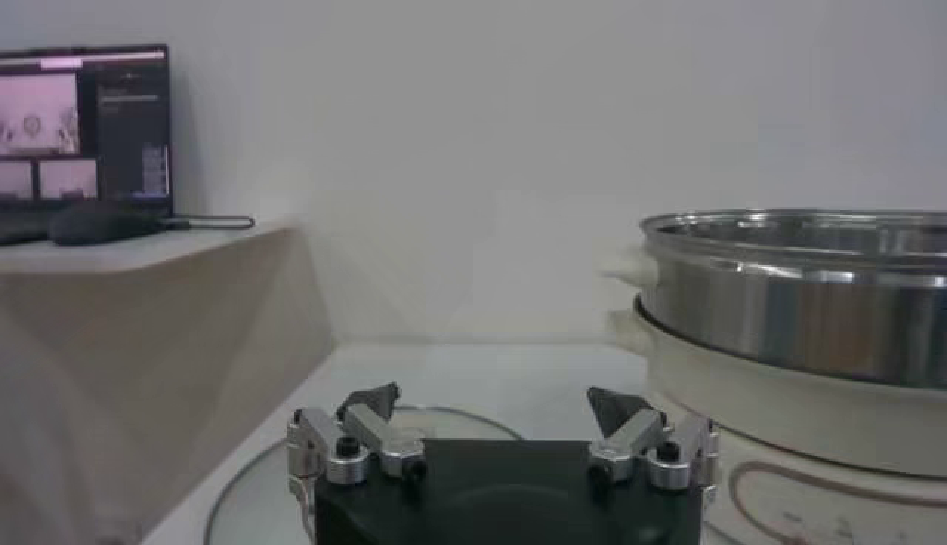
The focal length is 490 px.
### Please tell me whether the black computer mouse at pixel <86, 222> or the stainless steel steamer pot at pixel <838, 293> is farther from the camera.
black computer mouse

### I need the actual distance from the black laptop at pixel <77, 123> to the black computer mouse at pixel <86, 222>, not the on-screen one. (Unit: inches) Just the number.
14.3

